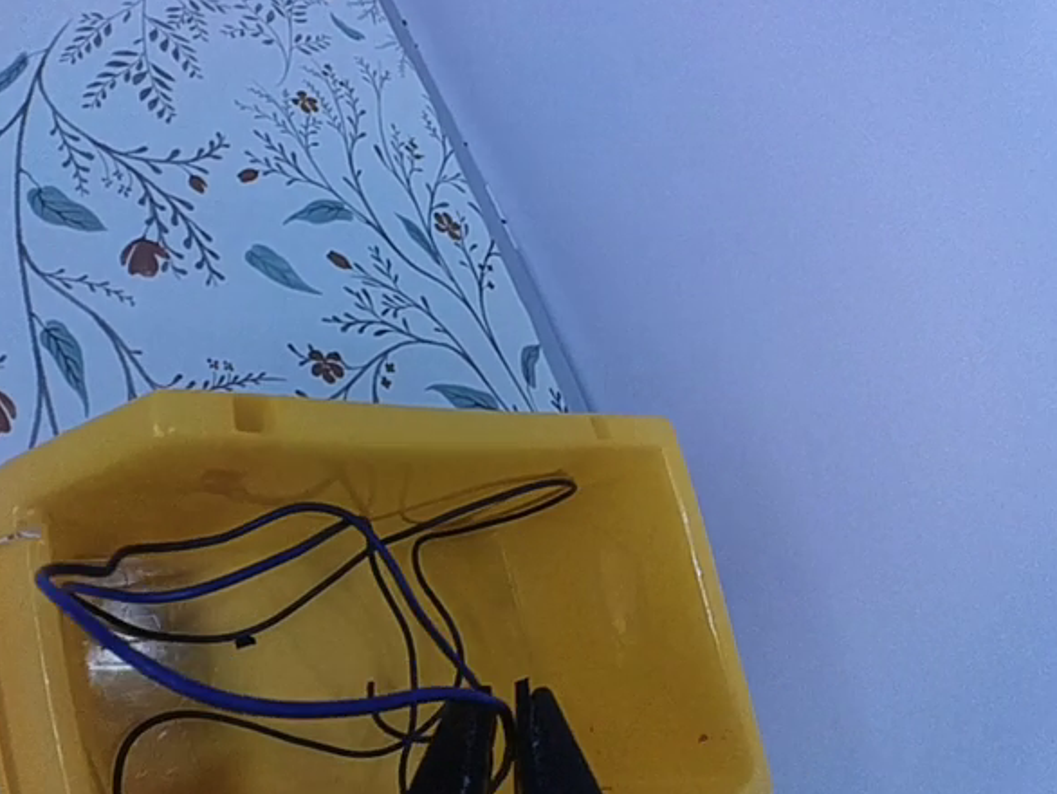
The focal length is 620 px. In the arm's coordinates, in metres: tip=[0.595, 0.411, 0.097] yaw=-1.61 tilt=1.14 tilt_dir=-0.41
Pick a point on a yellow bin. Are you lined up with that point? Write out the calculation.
Yellow bin: pixel (590, 598)
Going straight down, the gripper lands at: (315, 720)
Offset right in the image ≈ 0.073 m
Offset up in the image ≈ 0.039 m
Image right, in the arm's axes = (cos(yaw), sin(yaw)) = (cos(-1.61), sin(-1.61)) = (-0.039, -0.999)
Image up, in the arm's axes = (-sin(yaw), cos(yaw)) = (0.999, -0.039)
Move = offset right × image right + offset up × image up = 0.073 × (-0.039, -0.999) + 0.039 × (0.999, -0.039) = (0.036, -0.074) m
Target = tip + move = (0.595, 0.411) + (0.036, -0.074) = (0.631, 0.337) m
Length of the move = √(0.036² + (-0.074)²) = 0.082 m
Lined up (within 0.02 m)? 0.082 ≥ 0.02, so no
